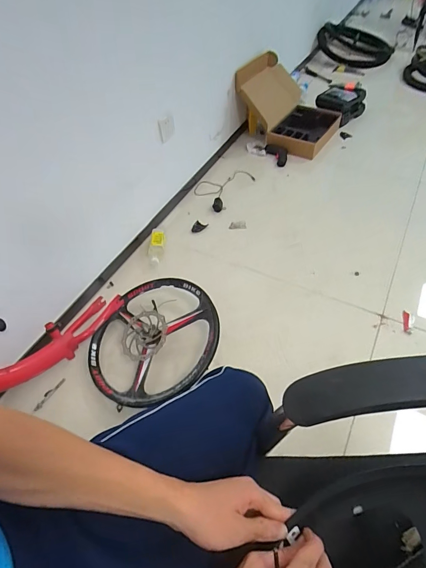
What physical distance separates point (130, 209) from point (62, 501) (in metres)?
1.119

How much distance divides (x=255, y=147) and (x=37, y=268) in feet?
4.373

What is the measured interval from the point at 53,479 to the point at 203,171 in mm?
1527

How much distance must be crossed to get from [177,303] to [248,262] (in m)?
0.339

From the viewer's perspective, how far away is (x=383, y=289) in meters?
1.159

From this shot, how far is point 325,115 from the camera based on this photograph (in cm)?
170.3

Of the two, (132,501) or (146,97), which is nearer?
(132,501)

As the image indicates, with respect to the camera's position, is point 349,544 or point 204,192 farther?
point 204,192

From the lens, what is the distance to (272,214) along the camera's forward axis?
57.05 inches

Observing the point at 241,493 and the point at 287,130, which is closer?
the point at 241,493

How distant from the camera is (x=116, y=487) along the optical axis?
33.7 cm

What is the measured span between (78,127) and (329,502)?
2.090 ft

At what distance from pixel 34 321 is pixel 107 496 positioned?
778mm

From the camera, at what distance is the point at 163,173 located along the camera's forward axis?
1.399 meters

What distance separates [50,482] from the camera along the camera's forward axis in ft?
1.053

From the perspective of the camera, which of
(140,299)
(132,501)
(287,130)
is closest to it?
(132,501)

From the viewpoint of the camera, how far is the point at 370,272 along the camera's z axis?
121.8 cm

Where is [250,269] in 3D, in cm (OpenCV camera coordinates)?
(13.9, -5.3, 128.0)

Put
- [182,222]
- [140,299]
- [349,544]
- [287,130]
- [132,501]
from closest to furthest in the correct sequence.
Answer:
[132,501] → [349,544] → [140,299] → [182,222] → [287,130]

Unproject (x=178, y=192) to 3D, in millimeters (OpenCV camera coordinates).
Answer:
(-154, -406, 1524)

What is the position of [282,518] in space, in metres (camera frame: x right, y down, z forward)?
(0.076, 0.255, 0.372)

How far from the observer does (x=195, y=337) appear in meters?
1.156

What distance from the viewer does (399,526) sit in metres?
0.395
